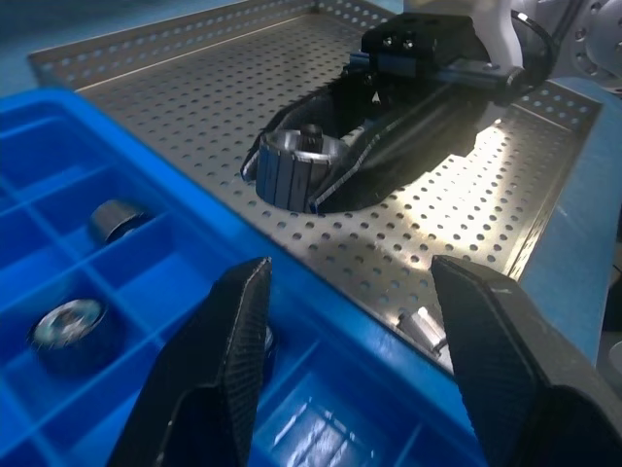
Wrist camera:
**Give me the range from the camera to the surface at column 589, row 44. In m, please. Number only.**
0.195

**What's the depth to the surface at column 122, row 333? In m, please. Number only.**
0.185

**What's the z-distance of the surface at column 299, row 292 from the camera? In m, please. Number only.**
0.167

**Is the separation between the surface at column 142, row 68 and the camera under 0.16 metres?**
No.

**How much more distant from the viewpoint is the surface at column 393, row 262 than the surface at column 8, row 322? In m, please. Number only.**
0.097

